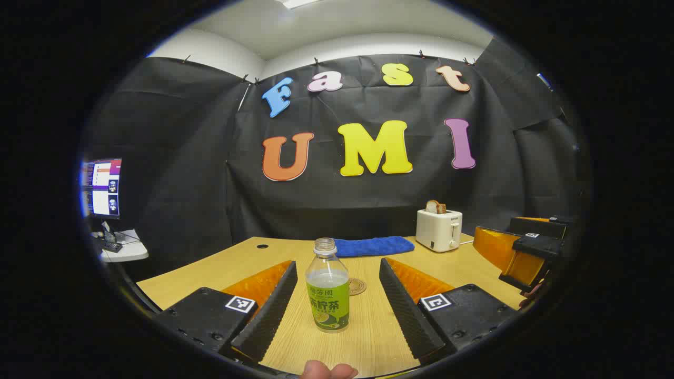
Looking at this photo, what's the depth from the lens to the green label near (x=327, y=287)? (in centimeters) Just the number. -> 16.2
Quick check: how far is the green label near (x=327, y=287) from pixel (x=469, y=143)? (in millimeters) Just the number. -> 921
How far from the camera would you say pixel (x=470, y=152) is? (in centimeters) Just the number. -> 62.4
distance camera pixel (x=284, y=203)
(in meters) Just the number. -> 0.766
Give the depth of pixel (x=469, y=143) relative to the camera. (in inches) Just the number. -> 24.6
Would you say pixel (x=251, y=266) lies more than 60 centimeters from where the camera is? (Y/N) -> N.
